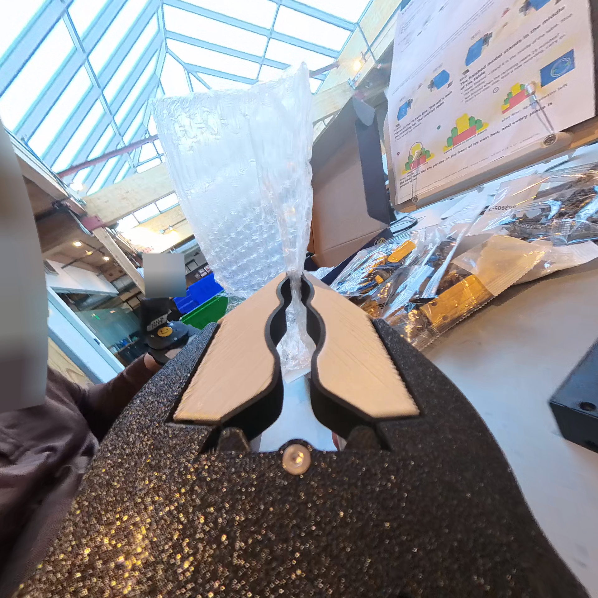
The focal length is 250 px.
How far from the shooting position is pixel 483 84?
0.380m

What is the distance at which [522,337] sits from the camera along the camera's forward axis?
181 millimetres

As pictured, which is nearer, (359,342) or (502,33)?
(359,342)

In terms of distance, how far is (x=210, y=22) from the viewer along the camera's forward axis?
4.959 meters

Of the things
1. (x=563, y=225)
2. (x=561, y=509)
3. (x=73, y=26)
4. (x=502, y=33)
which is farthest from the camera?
(x=73, y=26)

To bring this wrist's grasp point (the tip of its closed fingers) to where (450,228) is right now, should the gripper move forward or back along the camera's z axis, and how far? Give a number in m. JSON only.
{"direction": "forward", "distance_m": 0.098}

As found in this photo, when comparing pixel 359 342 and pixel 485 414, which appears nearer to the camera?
pixel 359 342

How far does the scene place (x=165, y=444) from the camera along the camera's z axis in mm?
58

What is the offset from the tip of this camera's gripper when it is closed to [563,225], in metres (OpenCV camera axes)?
(0.250, -0.055, 0.084)

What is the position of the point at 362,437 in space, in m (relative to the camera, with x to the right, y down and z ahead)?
(0.015, 0.033, 0.059)

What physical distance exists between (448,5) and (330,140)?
0.903 ft

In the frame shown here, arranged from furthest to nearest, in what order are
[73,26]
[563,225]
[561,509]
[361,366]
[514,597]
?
1. [73,26]
2. [563,225]
3. [561,509]
4. [361,366]
5. [514,597]

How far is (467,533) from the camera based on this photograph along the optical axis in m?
0.042

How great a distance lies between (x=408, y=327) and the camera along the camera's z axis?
23.1cm

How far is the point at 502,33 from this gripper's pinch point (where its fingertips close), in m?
0.504

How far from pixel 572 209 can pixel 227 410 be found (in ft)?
1.145

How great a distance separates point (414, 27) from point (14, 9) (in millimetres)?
5404

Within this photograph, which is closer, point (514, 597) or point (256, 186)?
point (514, 597)

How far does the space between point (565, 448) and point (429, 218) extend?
1.911 ft

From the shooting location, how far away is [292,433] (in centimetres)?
22.7

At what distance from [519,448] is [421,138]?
0.529m

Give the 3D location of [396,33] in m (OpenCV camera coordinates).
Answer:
(0.212, -0.578, 0.545)

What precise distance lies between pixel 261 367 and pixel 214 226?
0.296 ft

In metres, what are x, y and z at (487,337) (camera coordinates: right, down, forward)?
(0.149, 0.031, 0.199)

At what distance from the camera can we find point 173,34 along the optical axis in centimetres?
489.0

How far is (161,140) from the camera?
0.119 metres

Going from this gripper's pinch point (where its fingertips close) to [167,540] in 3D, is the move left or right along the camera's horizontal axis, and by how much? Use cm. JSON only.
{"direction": "left", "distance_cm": 2.1}
